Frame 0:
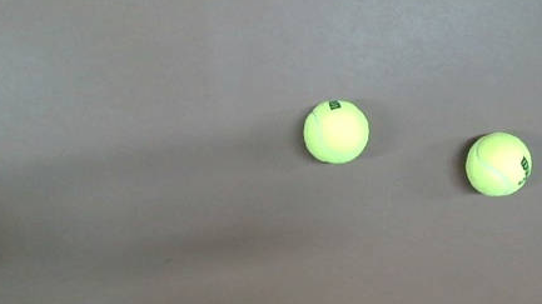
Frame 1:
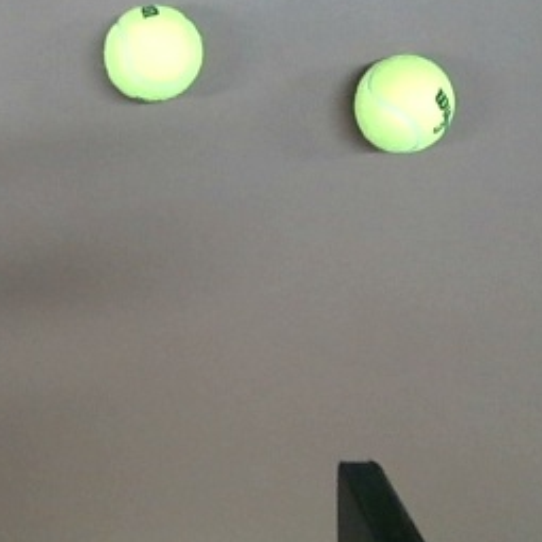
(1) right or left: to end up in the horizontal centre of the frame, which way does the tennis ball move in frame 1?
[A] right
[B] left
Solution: A
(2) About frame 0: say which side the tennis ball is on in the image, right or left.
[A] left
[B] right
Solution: B
